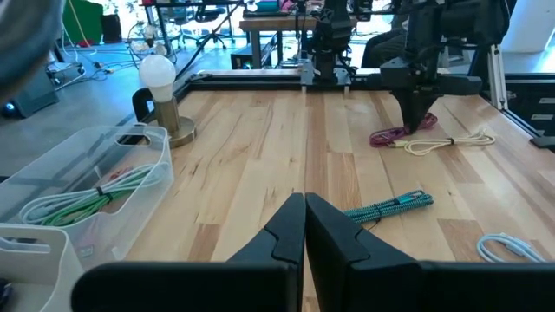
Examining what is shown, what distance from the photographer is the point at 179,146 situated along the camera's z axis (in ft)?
1.695

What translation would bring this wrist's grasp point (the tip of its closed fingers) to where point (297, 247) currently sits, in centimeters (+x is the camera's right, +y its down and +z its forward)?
(-0.6, 0.1, -4.5)

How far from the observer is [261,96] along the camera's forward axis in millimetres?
705

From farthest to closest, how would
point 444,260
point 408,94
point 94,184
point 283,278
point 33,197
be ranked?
point 408,94 > point 94,184 > point 33,197 > point 444,260 > point 283,278

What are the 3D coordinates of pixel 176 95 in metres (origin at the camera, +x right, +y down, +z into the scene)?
(-0.256, -0.157, 0.696)

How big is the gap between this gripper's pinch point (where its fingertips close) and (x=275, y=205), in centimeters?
27.2

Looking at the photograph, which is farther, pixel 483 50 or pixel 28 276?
pixel 483 50

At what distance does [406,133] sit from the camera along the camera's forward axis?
51.0 cm

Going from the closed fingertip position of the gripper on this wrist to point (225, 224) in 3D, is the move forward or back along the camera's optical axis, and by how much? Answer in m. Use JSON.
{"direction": "forward", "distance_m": 0.243}

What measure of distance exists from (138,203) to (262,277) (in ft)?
1.141

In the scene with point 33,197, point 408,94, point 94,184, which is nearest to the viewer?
point 33,197

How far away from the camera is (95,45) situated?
4.633 metres

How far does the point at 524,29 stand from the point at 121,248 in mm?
4775

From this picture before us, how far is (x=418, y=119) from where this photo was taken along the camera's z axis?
19.28 inches

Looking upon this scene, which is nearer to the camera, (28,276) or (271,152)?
(28,276)

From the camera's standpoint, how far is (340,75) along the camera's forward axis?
2.335 ft

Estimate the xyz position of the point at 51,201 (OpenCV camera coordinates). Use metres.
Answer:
(-0.276, 0.052, 0.337)

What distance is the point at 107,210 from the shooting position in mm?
374

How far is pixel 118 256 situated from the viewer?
1.011 ft

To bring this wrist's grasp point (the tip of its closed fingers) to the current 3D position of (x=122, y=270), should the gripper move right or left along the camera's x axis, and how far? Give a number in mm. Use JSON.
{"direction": "left", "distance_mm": 30}

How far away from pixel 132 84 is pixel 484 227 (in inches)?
156.07

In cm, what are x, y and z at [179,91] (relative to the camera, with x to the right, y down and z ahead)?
(-25.9, -17.4, 72.2)

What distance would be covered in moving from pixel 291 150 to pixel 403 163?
0.183 m

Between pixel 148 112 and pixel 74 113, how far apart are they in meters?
2.877

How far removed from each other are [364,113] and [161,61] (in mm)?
405

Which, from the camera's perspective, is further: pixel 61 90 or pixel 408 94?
pixel 61 90

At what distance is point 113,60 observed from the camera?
4.237 metres
